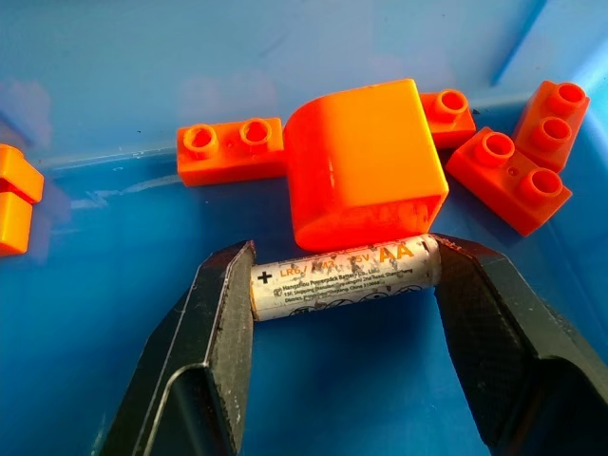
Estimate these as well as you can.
Planning a pinch grasp on the battery: how wide is it? Report lengths in m. Number only. 0.013
What's the distance to the rounded orange brick from the camera position? Report lengths in m. Number only. 0.080
How long is the battery in actual size? Report lengths in m. Number only. 0.047
